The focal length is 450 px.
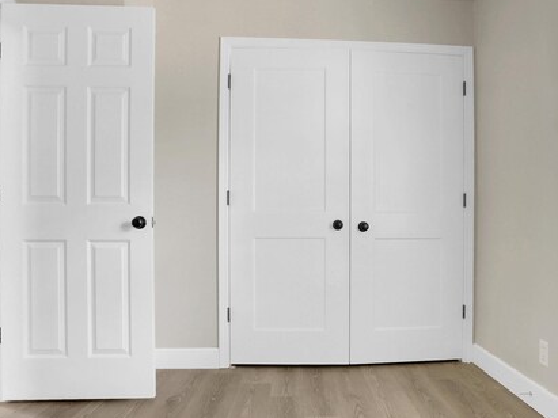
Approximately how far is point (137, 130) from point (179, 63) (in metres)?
0.76

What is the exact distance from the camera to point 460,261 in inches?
117

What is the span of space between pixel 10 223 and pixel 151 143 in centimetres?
84

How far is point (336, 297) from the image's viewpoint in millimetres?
2962

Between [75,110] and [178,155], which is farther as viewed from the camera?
[178,155]

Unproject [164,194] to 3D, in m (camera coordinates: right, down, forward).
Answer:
(-0.73, -0.09, 3.02)

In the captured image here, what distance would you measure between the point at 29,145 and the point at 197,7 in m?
1.36

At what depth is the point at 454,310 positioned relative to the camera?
117 inches

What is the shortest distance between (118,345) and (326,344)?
1.25 metres

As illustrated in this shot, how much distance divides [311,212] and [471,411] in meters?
1.46

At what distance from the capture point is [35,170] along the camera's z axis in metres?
2.51

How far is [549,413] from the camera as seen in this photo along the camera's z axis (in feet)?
6.75

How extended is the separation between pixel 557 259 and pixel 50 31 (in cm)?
282

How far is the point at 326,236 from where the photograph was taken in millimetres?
2957

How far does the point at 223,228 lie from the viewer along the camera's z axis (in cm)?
298

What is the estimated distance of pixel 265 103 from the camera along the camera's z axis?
2971 mm

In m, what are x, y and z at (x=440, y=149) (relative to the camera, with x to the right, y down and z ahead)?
(1.09, -0.40, 2.95)

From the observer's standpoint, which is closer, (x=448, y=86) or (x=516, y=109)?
(x=516, y=109)

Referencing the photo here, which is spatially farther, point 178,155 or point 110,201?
point 178,155

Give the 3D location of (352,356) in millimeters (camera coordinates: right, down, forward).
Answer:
(486, 964, 2942)

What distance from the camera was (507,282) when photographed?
2.55 meters
